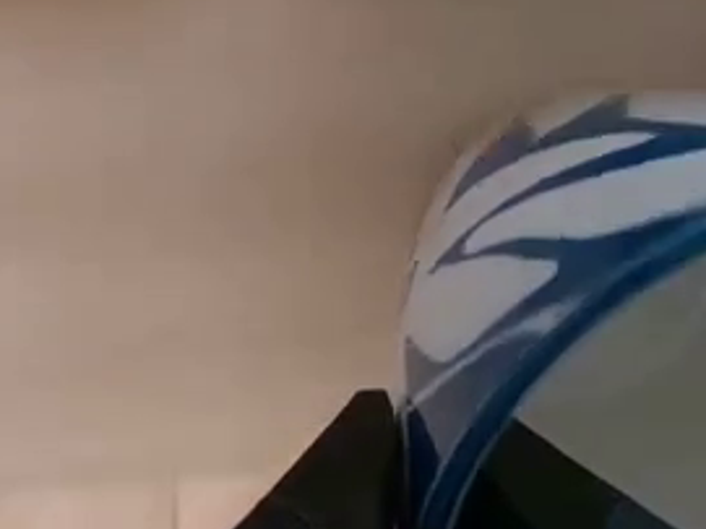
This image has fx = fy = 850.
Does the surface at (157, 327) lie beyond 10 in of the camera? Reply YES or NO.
NO.
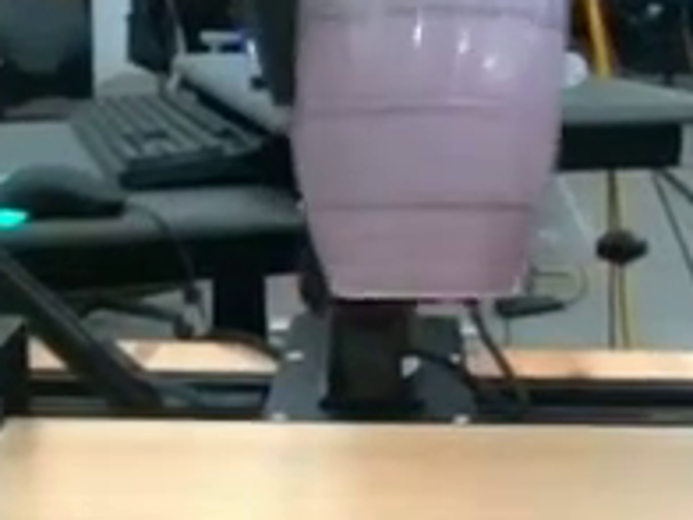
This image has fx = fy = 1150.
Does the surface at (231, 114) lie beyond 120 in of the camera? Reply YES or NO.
NO.
